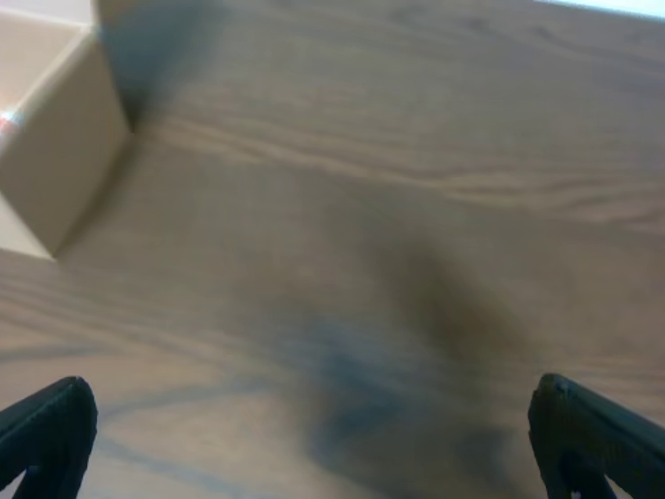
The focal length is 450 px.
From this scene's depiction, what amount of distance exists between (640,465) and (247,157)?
0.352m

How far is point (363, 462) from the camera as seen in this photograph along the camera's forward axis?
0.267 metres

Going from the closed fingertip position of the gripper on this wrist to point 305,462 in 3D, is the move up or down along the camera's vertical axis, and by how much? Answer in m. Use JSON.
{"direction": "down", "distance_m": 0.090}

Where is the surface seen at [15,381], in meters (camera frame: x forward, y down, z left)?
(0.263, 0.081, 0.194)

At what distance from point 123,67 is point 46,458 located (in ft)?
1.412

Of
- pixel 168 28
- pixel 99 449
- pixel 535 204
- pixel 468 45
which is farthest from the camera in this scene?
pixel 468 45

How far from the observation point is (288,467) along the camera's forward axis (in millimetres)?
260

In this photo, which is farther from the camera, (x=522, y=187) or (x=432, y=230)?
(x=522, y=187)

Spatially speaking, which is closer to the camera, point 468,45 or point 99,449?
point 99,449

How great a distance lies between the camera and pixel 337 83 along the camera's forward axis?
1.452ft

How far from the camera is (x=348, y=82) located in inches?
17.55

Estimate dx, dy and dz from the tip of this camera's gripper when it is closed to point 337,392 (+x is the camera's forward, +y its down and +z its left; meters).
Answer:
(0.191, 0.056, -0.008)

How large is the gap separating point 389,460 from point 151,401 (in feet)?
0.487

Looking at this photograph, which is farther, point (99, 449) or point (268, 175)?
point (268, 175)

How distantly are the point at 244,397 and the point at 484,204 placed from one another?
0.808ft

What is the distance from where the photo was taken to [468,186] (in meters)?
0.392

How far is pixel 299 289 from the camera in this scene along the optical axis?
0.321 meters

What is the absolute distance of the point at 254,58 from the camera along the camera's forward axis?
1.475 ft

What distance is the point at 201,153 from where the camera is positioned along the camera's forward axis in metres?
0.377

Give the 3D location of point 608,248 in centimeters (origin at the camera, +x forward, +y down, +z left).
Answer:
(37.3, -0.1, -22.3)

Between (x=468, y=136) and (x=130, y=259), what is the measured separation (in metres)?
0.314

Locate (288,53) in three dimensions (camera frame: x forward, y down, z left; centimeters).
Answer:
(46.1, -20.3, 4.5)

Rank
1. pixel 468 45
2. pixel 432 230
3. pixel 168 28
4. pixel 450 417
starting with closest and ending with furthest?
pixel 450 417 → pixel 432 230 → pixel 168 28 → pixel 468 45

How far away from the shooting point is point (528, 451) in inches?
11.10

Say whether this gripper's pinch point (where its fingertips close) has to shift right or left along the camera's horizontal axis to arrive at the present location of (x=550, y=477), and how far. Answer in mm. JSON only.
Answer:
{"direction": "right", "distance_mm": 48}

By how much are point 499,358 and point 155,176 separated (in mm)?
293

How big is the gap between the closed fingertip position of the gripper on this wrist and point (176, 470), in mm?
200
